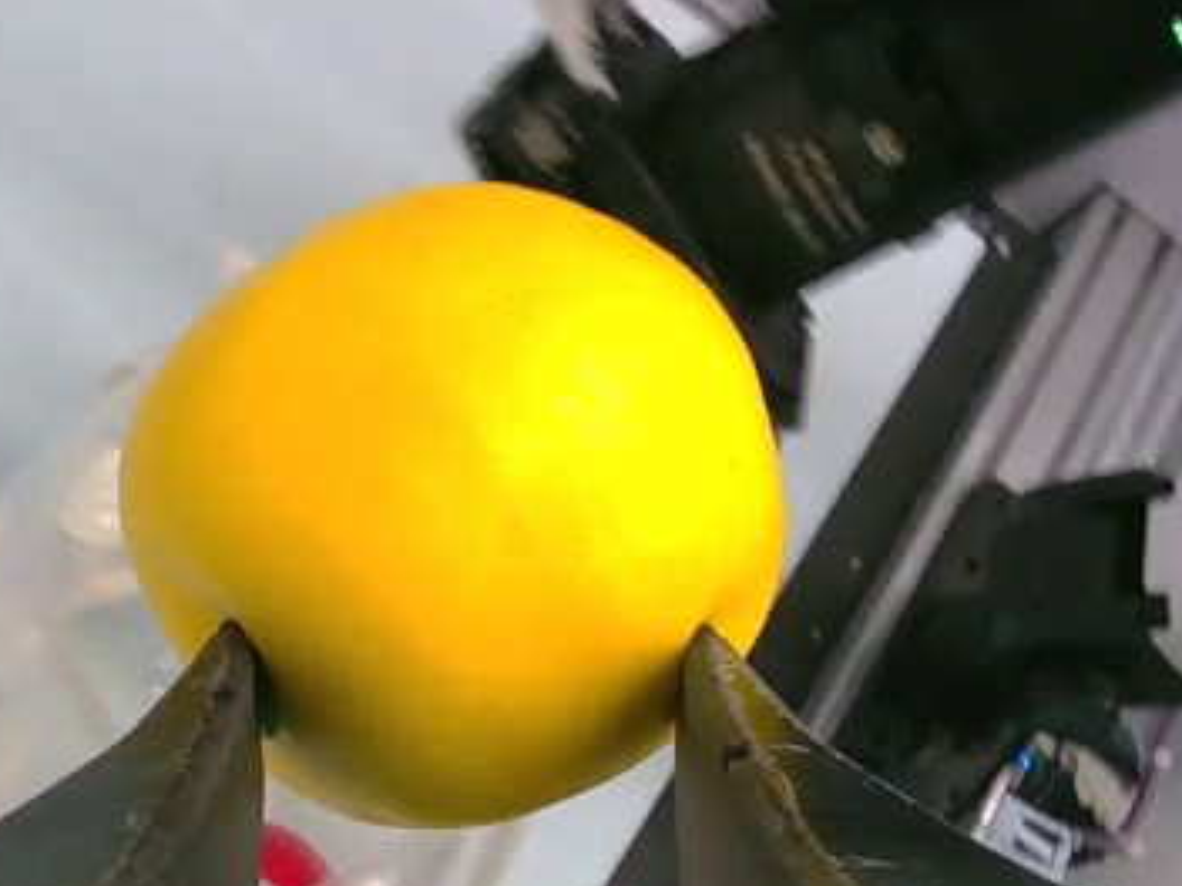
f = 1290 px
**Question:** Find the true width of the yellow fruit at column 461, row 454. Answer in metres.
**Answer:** Probably around 0.063 metres.

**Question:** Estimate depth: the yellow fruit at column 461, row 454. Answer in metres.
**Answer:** Estimated at 0.125 metres.

